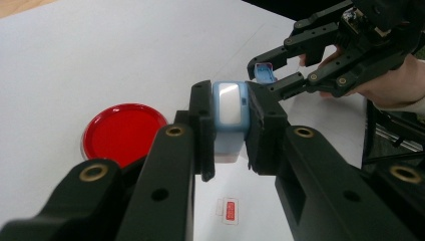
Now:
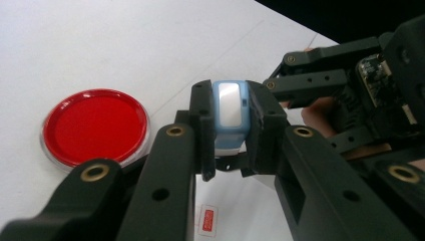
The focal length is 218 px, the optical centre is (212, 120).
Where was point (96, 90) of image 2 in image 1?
[123, 105]
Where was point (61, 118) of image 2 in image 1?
[96, 131]
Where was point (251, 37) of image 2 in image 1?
[254, 42]
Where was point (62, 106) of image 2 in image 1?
[96, 121]
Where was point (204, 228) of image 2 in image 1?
[228, 218]
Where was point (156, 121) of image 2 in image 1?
hidden
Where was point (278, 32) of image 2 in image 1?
[279, 34]
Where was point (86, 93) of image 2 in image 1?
[115, 108]
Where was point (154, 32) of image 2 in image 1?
[165, 47]
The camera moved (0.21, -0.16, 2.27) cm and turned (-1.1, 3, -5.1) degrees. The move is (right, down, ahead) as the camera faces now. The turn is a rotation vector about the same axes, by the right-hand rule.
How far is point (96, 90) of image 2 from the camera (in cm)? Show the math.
Same point in image 1: (123, 105)
Lens distortion: small
Corrected for the turn = (123, 105) rotated by (1.1, -3, 5.1) degrees = (111, 92)
Shift in x = 111 - 96 = 15 px
Pixels from centre = 111 - 212 = -101 px
Depth = (focal length · move right - pixels from centre · move ahead) / shift = (218 · 0.21 - (-101) · 2.27) / 15 = (45.78 - (-229.27)) / 15 = 275.05 / 15 = 18.3 cm
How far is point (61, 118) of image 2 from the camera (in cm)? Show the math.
Same point in image 1: (96, 131)
Lens distortion: small
Corrected for the turn = (96, 131) rotated by (1.1, -3, 5.1) degrees = (81, 116)
Shift in x = 81 - 61 = 20 px
Pixels from centre = 81 - 212 = -131 px
Depth = (focal length · move right - pixels from centre · move ahead) / shift = (218 · 0.21 - (-131) · 2.27) / 20 = (45.78 - (-297.37)) / 20 = 343.15 / 20 = 17.2 cm
